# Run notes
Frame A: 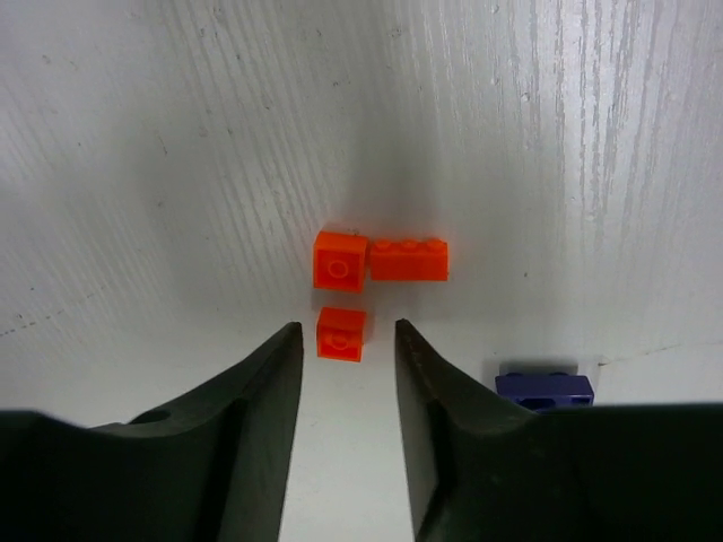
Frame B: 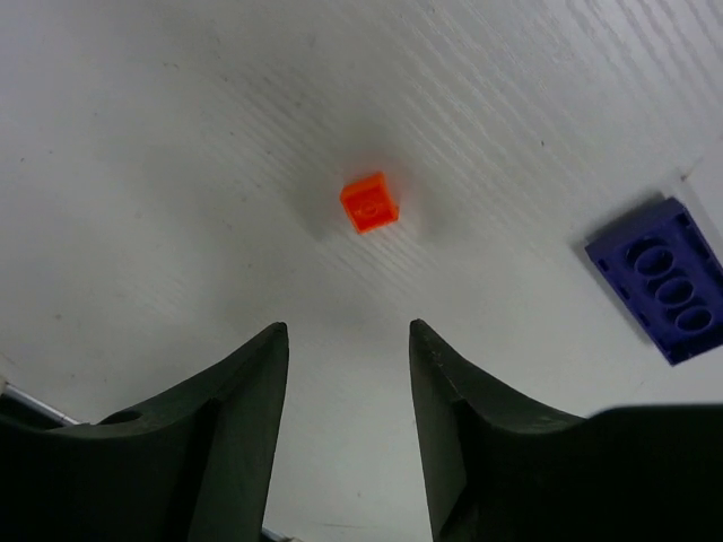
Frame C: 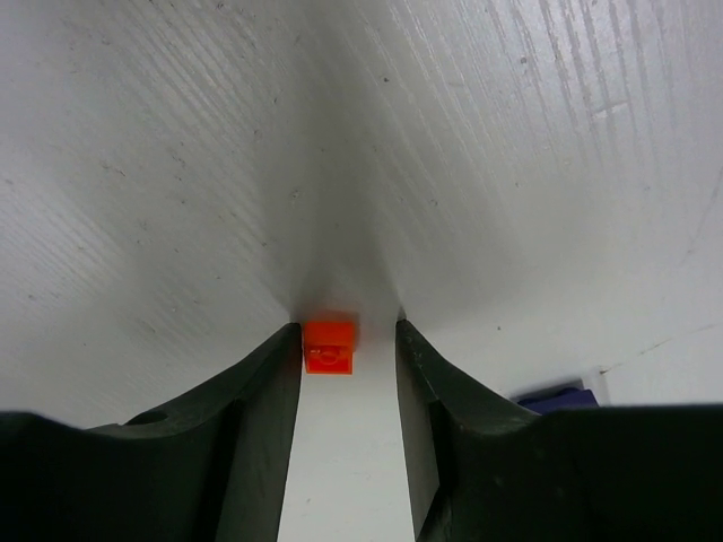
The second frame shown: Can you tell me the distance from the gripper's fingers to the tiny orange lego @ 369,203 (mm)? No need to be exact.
Close to 45 mm.
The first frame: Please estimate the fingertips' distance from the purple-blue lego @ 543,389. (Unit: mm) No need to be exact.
The fingertips are 70 mm from the purple-blue lego @ 543,389.
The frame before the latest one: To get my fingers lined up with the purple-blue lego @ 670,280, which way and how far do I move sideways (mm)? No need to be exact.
112 mm to the right, more or less.
